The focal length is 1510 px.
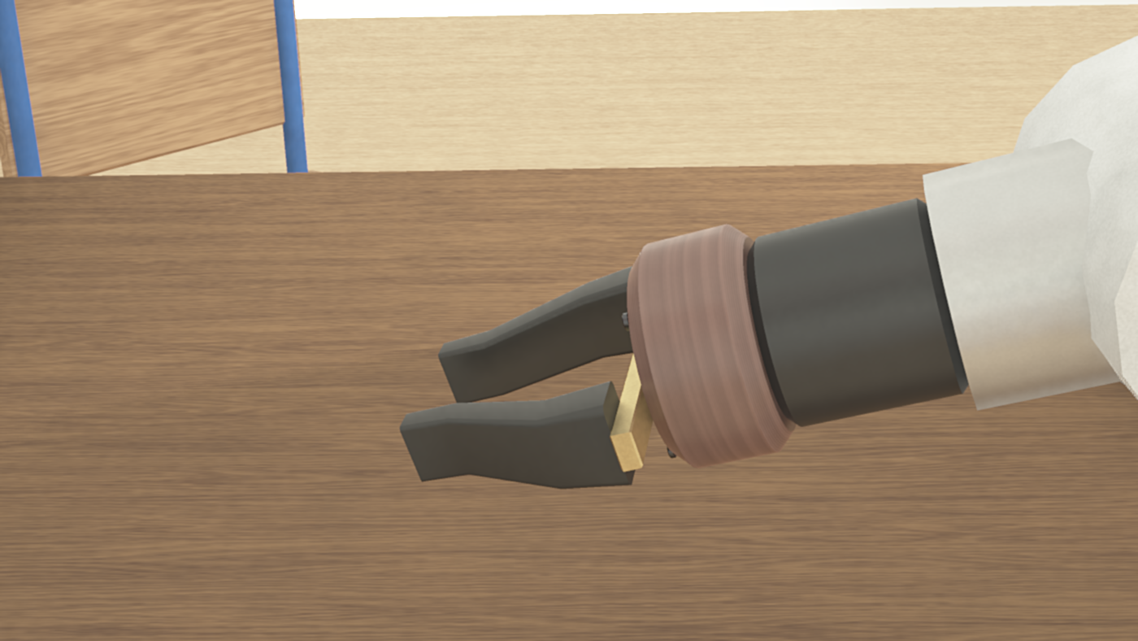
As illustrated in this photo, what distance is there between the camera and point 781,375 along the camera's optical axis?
1.330 ft

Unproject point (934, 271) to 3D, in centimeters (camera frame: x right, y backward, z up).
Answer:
(9.5, -39.3, 1.3)

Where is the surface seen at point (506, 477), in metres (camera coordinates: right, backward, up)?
(-0.018, -0.423, -0.044)

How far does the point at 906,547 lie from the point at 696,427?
340 mm

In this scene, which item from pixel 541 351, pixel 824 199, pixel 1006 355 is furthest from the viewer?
pixel 824 199

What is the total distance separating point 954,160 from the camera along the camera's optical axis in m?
3.606

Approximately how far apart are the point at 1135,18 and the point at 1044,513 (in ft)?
15.784

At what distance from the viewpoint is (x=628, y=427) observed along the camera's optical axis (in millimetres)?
395

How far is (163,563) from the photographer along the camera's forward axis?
71.7 cm

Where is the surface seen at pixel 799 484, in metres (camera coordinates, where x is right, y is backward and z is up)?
(0.119, -0.776, -0.084)

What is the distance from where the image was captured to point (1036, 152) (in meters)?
0.400

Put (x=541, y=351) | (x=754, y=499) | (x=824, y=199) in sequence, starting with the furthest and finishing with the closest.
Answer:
1. (x=824, y=199)
2. (x=754, y=499)
3. (x=541, y=351)

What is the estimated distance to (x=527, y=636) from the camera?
655mm

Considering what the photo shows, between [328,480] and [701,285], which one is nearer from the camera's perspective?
[701,285]

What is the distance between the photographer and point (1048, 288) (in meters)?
0.379

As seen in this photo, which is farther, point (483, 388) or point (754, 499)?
point (754, 499)

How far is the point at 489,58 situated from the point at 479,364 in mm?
4337

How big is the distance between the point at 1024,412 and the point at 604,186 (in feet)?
1.616

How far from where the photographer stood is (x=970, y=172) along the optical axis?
0.402 meters

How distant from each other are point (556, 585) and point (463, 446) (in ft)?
0.915

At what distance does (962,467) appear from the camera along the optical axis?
2.591ft

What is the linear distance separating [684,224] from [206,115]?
0.922m

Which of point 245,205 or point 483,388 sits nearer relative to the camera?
point 483,388
